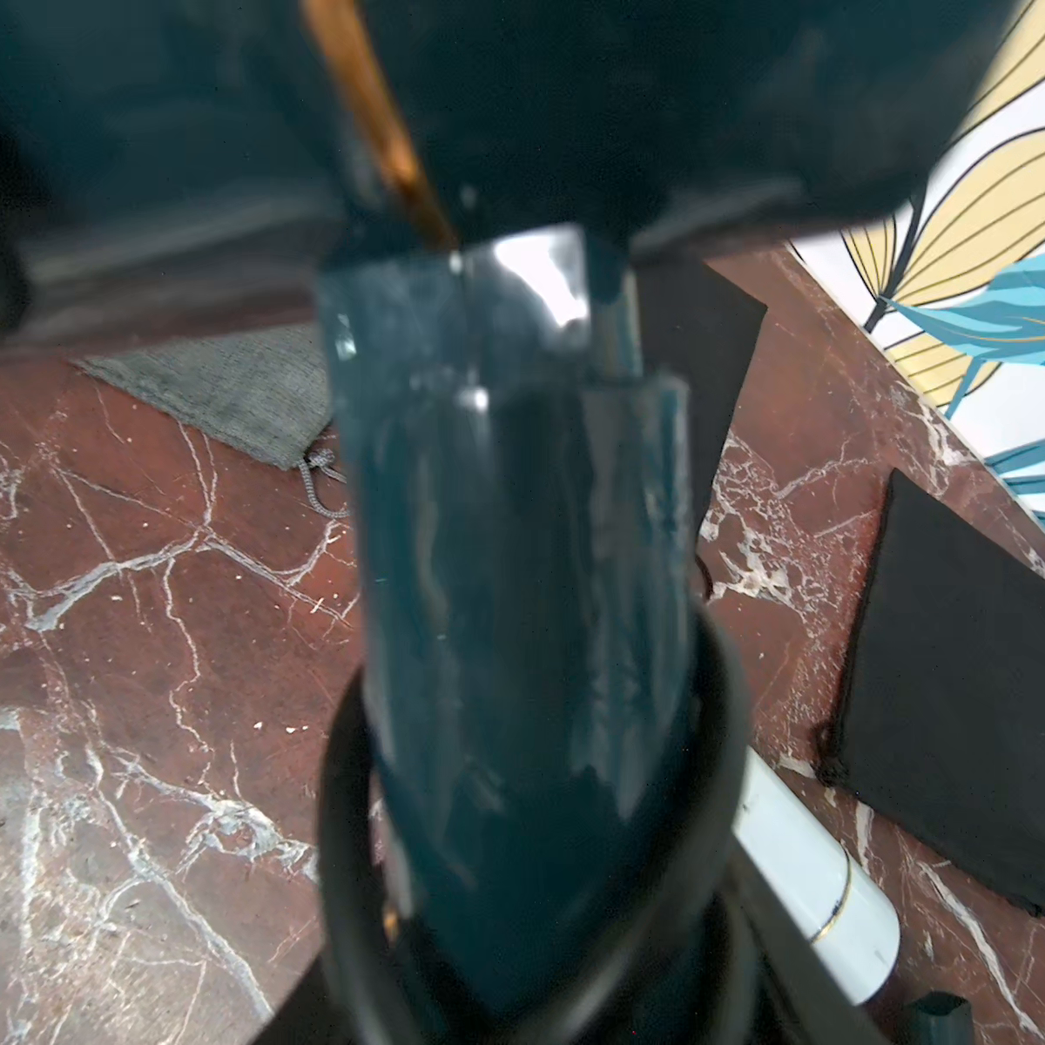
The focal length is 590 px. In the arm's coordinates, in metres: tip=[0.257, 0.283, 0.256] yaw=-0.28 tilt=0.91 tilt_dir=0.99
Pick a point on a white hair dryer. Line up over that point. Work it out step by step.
White hair dryer: pixel (818, 868)
Where the gripper would land: (398, 796)
Offset right in the image: about 0.206 m
Offset up in the image: about -0.029 m
Image right, in the arm's axes = (cos(yaw), sin(yaw)) = (cos(-0.28), sin(-0.28)) = (0.961, -0.276)
Image up, in the arm's axes = (-sin(yaw), cos(yaw)) = (0.276, 0.961)
Move = offset right * image right + offset up * image up = 0.206 * (0.961, -0.276) + (-0.029) * (0.276, 0.961) = (0.190, -0.085) m
Target = tip + move = (0.257, 0.283) + (0.190, -0.085) = (0.447, 0.198) m
Distance to move = sqrt(0.190^2 + (-0.085)^2) = 0.208 m
Lined up already (within 0.02 m)? 0.208 >= 0.02, so no
